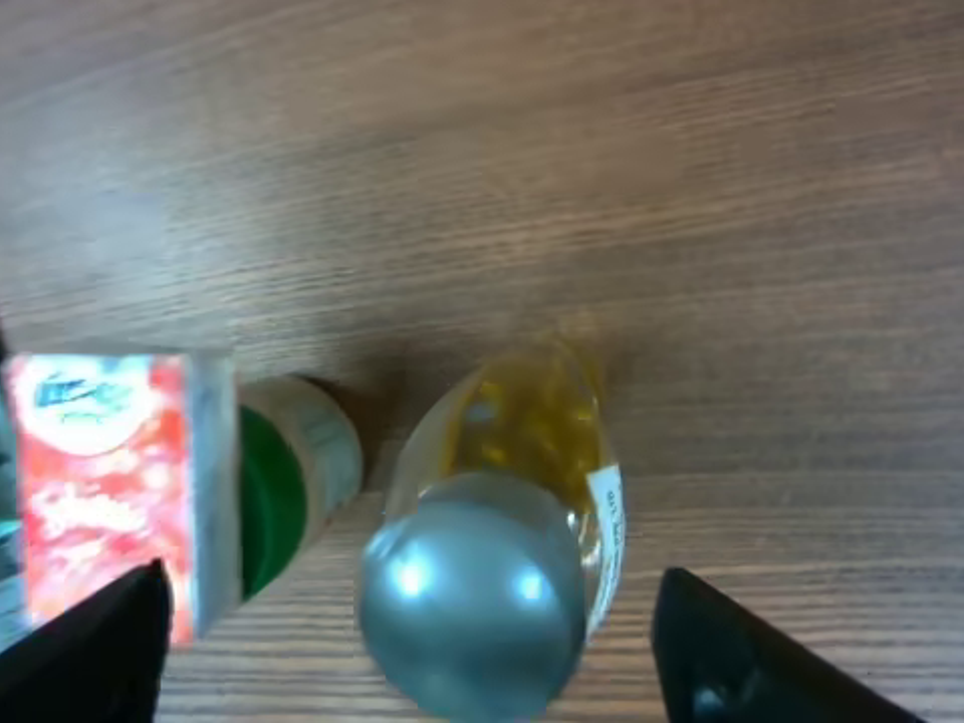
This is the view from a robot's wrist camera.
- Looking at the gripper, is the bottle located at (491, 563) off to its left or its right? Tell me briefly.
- With the gripper as reference, the bottle located at (491, 563) sits to the right.
